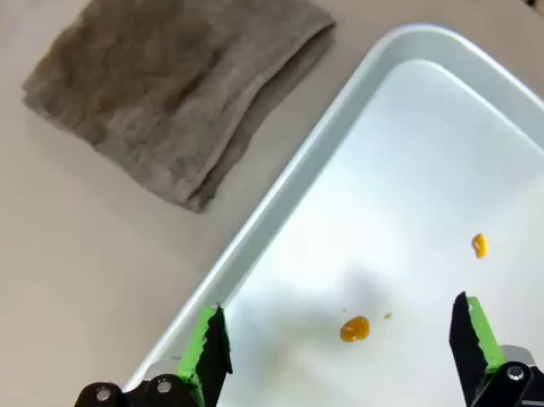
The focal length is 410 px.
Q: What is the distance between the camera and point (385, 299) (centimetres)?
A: The camera is 24.3 centimetres from point (385, 299).
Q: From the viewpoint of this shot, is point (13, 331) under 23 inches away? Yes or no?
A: Yes
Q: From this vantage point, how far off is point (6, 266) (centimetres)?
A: I'd estimate 24.2 centimetres.
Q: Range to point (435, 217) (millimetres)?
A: Close to 250 millimetres.
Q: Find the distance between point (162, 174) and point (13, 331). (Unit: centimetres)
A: approx 15.5 centimetres
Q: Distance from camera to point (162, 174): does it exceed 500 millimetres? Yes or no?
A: No
